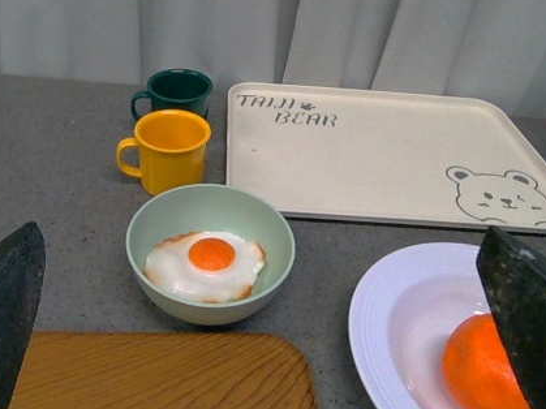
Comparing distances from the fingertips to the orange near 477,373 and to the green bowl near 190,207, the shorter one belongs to the orange.
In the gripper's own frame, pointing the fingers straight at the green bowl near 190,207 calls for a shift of 26 mm left and 212 mm down.
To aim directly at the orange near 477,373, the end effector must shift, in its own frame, down.
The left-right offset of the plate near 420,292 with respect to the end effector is 163 mm right.
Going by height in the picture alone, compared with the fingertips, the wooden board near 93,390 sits lower.
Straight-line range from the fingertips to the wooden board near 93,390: 295 mm.
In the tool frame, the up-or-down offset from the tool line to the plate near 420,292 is 249 mm down.
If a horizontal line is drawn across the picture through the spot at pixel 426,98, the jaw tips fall below it.
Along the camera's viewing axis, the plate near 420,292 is 425 mm out.
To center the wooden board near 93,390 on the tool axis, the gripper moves 87 mm left and 245 mm down.
